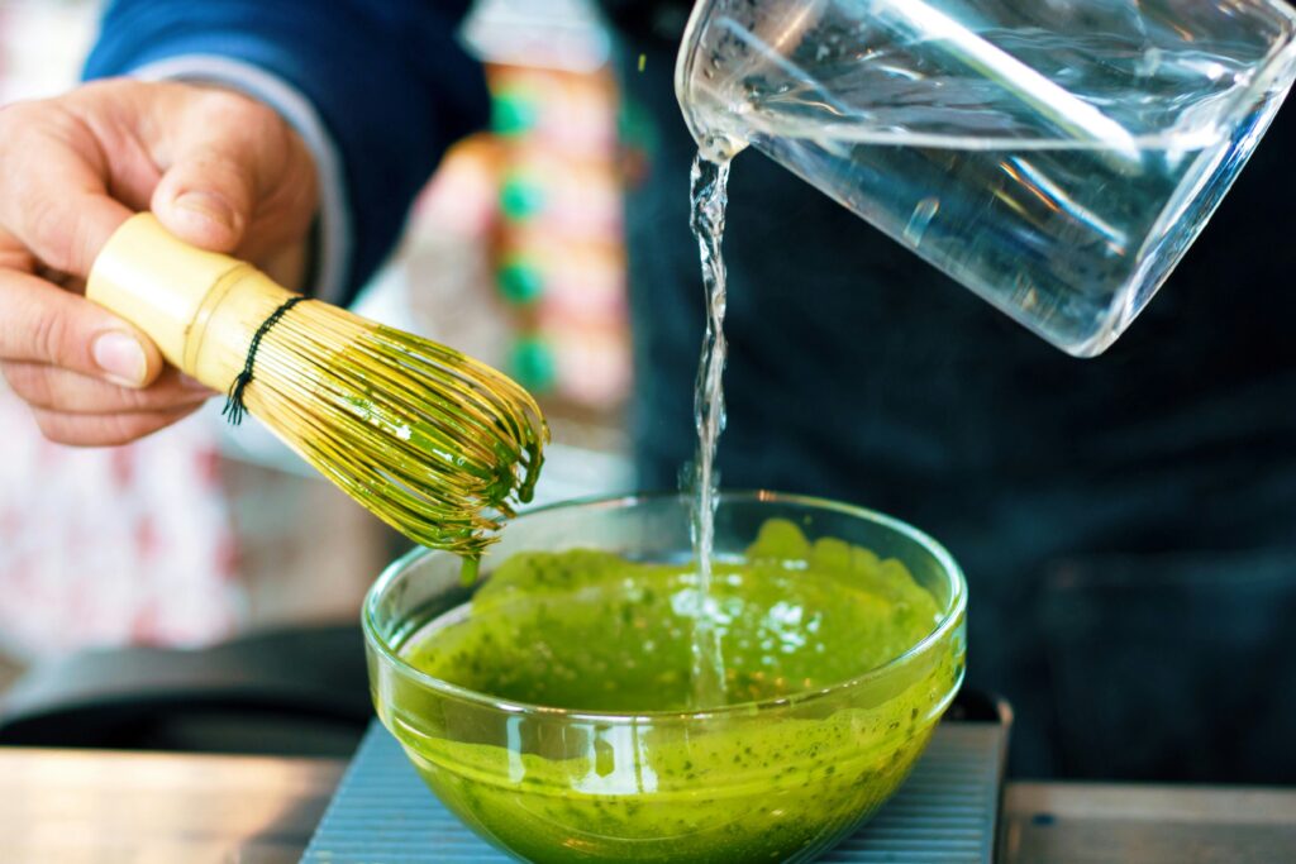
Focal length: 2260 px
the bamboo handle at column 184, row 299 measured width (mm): 22
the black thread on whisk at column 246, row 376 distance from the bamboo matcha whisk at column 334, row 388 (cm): 2
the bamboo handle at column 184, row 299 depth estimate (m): 0.48
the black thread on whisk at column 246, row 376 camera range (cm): 47
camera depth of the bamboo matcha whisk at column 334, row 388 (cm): 46
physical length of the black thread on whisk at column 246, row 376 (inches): 1
